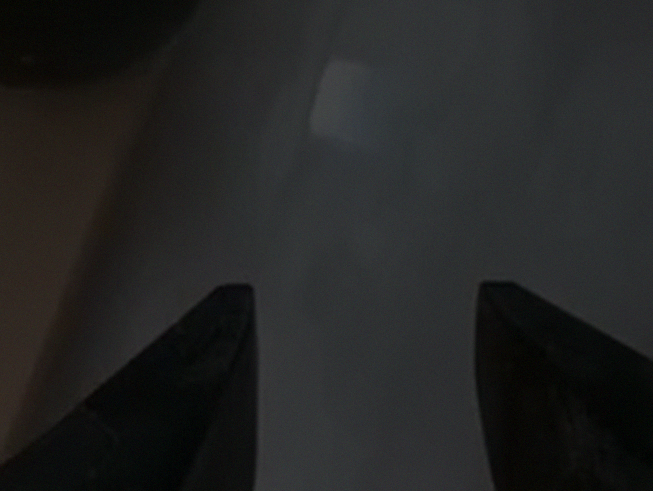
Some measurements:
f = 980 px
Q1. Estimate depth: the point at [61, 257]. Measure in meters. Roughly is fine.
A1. 0.26

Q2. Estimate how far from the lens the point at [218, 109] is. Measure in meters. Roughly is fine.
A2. 0.33

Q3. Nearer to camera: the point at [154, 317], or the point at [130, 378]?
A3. point at [130, 378]

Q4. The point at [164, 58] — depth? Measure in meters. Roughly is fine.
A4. 0.29

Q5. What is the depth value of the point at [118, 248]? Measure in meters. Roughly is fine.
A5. 0.31

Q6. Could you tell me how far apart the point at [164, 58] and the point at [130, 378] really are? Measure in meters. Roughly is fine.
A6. 0.22

